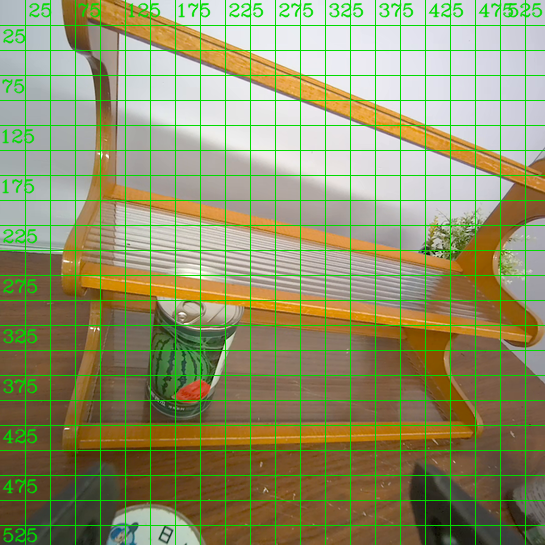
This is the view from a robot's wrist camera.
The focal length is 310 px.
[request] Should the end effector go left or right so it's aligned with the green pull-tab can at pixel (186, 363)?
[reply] Left.
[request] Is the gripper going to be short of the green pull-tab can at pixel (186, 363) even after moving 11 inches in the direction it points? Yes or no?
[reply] No.
